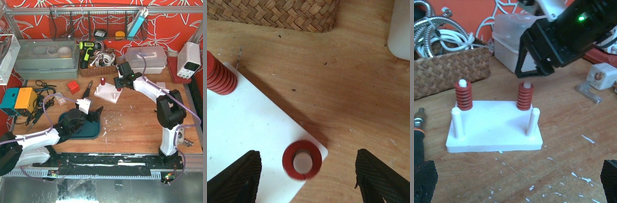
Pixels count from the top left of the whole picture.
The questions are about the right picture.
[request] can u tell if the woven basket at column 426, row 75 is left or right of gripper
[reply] left
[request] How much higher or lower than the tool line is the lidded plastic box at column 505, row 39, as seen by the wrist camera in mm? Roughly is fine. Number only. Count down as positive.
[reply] -36
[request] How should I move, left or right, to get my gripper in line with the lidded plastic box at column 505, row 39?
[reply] left
